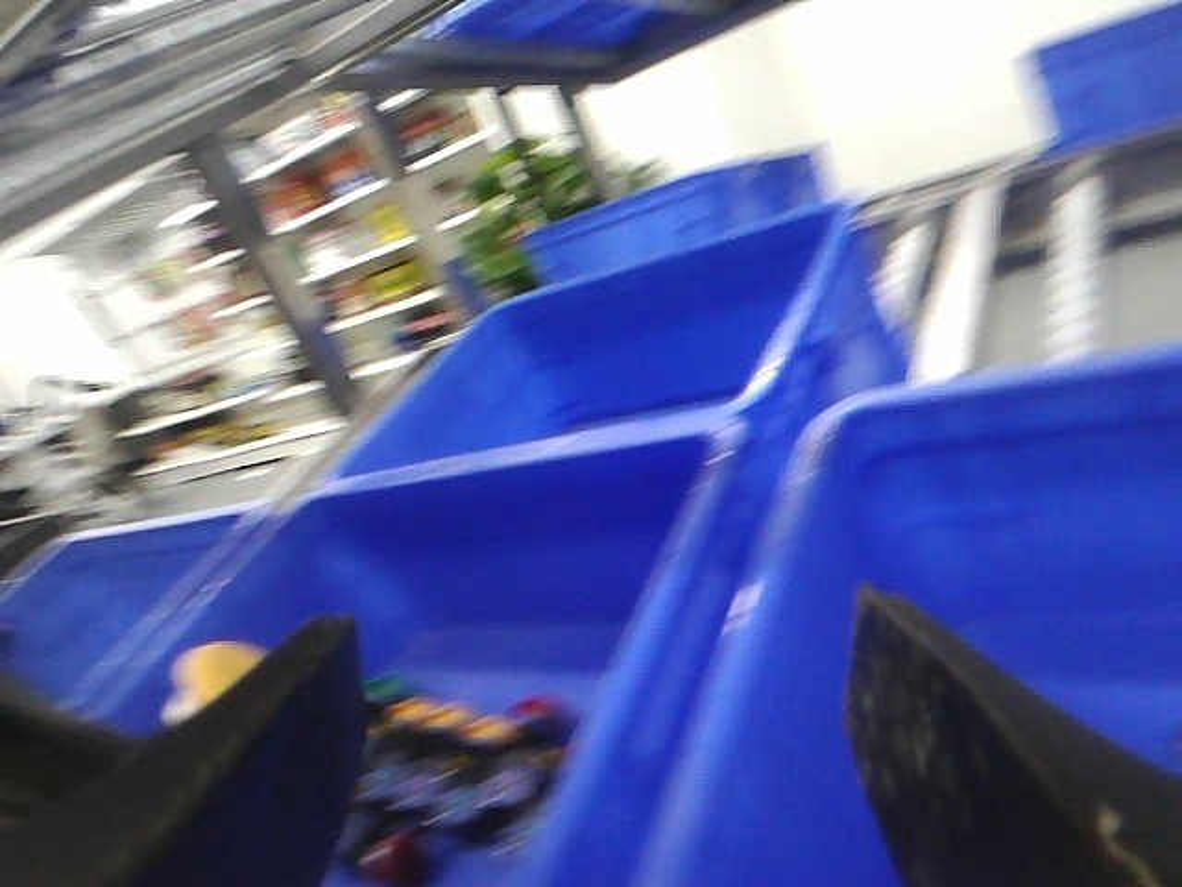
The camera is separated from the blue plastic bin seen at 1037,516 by 0.460 meters.
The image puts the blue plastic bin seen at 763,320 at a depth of 0.826 meters.
